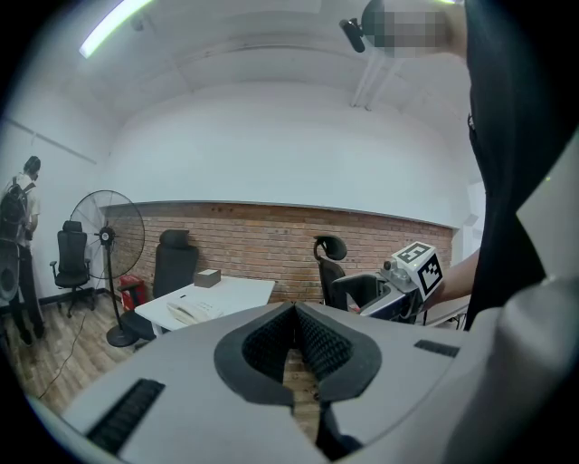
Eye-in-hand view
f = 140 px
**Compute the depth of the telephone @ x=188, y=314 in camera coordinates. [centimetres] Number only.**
41.7

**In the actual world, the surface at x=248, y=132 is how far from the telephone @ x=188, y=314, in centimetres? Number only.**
150.0

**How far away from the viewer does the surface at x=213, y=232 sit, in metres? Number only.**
1.215

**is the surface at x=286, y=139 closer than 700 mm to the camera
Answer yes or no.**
No

